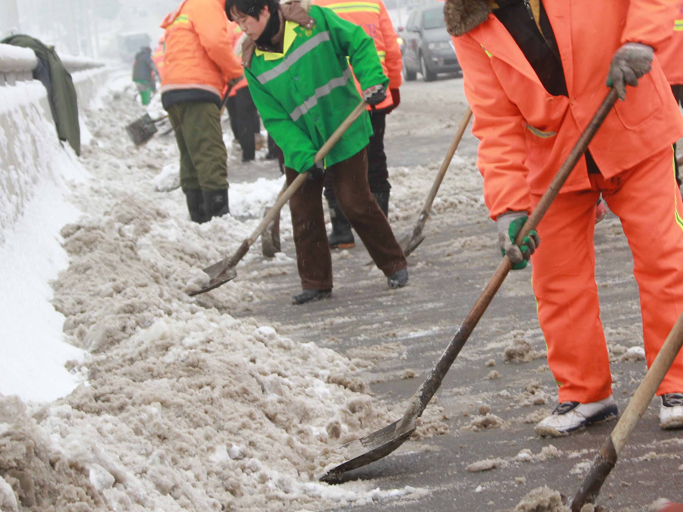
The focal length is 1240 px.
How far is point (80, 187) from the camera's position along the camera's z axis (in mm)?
9264

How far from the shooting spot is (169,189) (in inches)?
500

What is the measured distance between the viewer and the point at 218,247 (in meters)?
9.11

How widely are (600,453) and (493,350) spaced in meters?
2.17

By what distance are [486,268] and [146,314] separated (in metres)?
2.45

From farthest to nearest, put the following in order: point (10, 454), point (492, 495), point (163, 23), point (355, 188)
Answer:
1. point (163, 23)
2. point (355, 188)
3. point (492, 495)
4. point (10, 454)

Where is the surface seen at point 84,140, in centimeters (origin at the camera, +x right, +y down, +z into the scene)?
(-316, -143, 1548)

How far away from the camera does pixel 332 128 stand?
7507 mm

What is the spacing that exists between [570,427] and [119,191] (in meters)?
6.31

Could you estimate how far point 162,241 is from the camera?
28.1 feet

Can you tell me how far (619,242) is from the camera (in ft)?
24.4

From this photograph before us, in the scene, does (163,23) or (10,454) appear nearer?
(10,454)

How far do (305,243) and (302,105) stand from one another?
83 cm

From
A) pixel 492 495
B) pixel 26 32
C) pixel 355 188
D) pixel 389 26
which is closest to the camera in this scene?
pixel 492 495

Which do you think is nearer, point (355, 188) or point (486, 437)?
point (486, 437)

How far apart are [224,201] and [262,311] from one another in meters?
3.01

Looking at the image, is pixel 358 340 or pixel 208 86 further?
pixel 208 86

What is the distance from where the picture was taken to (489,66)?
4.14 m

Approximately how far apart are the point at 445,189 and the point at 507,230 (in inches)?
256

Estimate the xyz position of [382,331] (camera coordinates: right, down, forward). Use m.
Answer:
(0.21, 0.38, 6.25)

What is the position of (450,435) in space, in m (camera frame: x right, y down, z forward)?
(0.39, 0.63, 4.37)

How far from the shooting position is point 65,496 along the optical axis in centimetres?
313

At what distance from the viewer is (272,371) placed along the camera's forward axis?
16.2 feet
